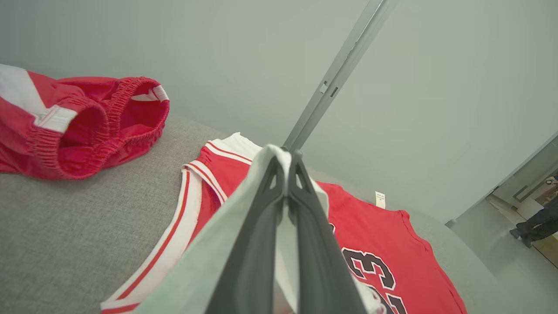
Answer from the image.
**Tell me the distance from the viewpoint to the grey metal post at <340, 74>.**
approx. 65.8 centimeters

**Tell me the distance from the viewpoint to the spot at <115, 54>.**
approx. 56.1 centimeters

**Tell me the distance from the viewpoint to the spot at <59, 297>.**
approx. 12.1 centimeters

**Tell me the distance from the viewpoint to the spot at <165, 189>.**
approx. 21.9 centimeters

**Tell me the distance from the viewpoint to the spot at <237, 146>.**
approx. 36.4 centimeters

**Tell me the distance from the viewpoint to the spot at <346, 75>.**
approx. 66.1 centimeters

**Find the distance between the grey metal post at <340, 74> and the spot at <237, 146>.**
approx. 45.5 centimeters

